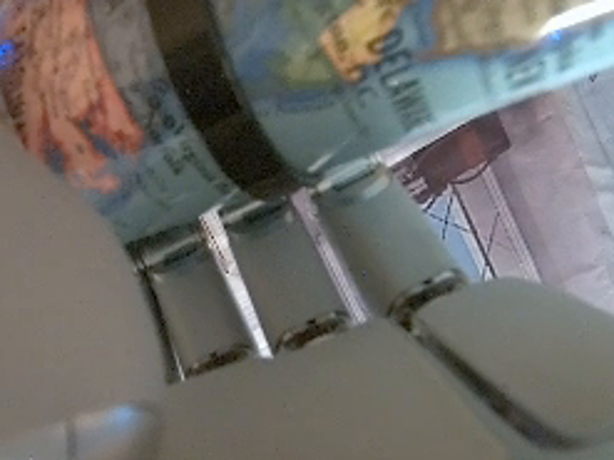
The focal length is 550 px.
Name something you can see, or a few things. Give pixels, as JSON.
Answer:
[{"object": "black band", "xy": [205, 36]}]

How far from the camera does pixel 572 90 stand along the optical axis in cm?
57.2

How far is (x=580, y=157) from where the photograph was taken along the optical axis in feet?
1.91

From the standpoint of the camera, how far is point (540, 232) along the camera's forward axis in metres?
0.58

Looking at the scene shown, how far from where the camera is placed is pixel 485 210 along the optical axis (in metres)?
0.57

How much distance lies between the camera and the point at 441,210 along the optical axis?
0.56 meters

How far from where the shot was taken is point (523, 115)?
1.849 ft
